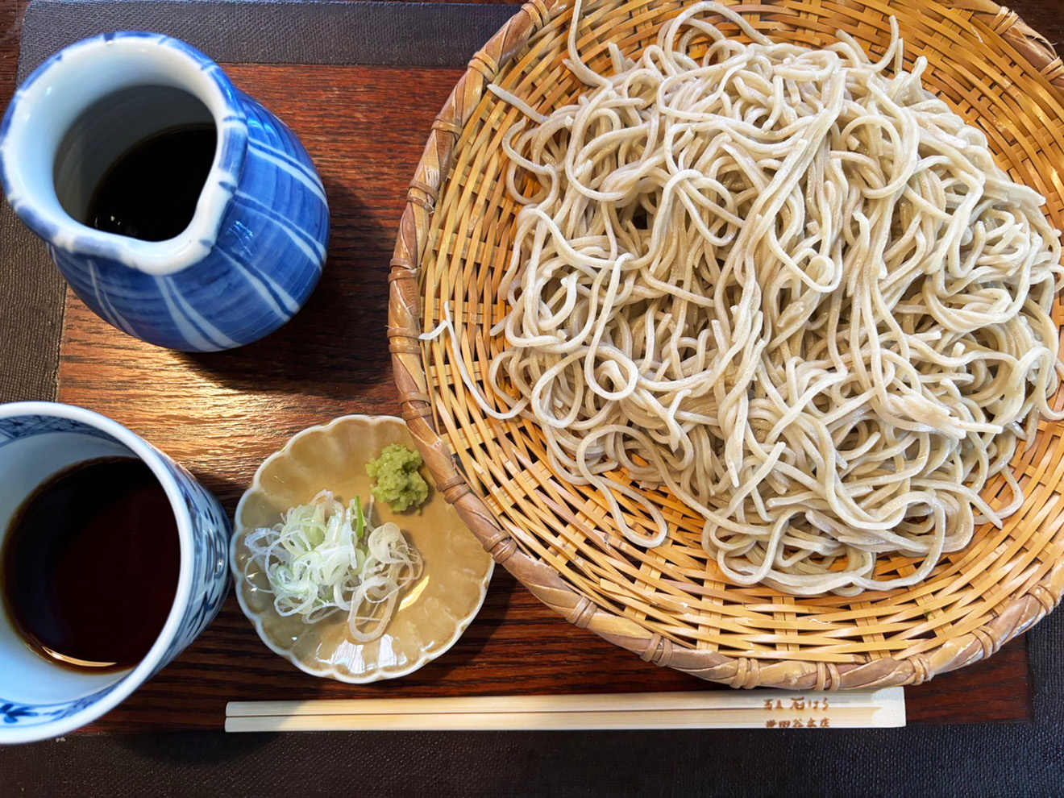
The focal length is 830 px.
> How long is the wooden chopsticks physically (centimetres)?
Probably 20.9 cm.
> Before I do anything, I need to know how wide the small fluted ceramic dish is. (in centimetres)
About 7.9 cm across.
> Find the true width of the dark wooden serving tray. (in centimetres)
Looks like 34.0 cm.
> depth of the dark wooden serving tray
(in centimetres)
The camera is 27.3 cm from the dark wooden serving tray.
